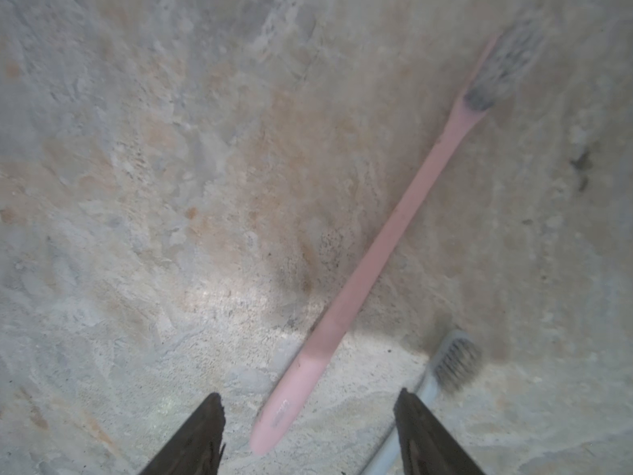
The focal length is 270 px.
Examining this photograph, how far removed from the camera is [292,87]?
9.6 cm

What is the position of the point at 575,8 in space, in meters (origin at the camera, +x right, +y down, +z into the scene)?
(0.073, -0.060, 0.082)

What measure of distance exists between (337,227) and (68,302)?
0.139 m

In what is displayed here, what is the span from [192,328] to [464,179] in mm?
128

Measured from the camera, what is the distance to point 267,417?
133 mm

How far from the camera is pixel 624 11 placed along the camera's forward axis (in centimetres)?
8.1

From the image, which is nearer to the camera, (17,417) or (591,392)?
(591,392)

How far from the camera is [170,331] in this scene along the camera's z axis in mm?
128

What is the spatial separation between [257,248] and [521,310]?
0.105 meters

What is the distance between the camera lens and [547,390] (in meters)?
0.111

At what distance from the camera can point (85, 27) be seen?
99 millimetres

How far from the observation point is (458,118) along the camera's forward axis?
0.092 meters

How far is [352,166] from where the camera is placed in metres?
0.099

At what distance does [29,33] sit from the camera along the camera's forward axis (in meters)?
0.102

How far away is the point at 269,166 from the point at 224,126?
2.1 cm

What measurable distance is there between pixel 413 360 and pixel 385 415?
31mm

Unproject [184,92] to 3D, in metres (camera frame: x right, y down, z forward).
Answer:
(-0.048, -0.049, 0.100)

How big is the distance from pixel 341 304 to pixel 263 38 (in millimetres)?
94

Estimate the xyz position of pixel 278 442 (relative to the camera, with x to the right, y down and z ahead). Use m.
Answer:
(-0.020, 0.100, 0.138)

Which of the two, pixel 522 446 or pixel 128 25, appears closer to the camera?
pixel 128 25

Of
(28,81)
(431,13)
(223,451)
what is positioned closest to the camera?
(431,13)

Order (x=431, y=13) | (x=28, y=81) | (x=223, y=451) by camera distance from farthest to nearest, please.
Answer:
(x=223, y=451) > (x=28, y=81) > (x=431, y=13)

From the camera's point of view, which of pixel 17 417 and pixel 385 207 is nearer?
pixel 385 207
